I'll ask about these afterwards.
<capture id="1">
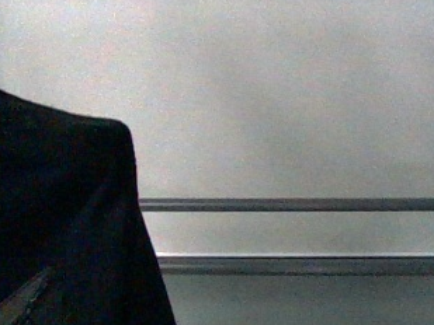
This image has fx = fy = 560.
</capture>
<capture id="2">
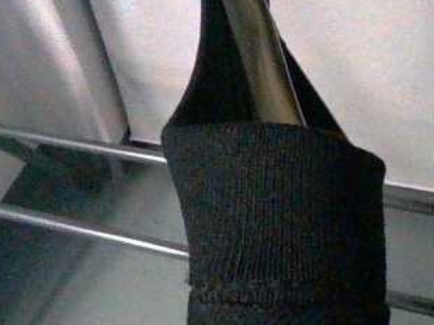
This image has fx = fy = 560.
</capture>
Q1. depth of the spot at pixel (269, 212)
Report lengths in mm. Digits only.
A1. 71

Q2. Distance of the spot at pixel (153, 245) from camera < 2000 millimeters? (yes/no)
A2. Yes

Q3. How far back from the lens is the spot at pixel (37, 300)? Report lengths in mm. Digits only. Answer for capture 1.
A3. 89

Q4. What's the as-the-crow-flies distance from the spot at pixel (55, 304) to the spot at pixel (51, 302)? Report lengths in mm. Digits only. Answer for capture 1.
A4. 2

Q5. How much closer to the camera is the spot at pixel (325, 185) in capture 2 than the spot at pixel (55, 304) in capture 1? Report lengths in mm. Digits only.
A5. 25

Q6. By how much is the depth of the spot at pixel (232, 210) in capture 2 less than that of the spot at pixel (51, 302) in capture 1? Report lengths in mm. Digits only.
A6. 22

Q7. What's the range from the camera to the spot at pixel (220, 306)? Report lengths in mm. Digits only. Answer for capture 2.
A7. 71

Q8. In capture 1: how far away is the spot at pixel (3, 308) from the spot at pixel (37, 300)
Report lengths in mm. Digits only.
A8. 6

